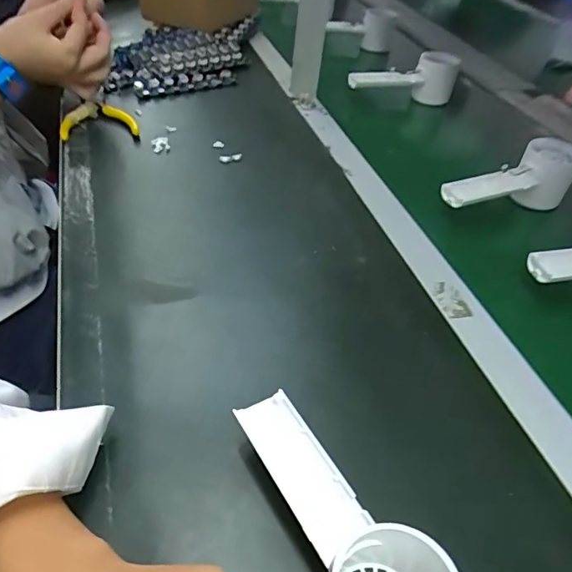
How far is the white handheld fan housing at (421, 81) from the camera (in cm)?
63.3
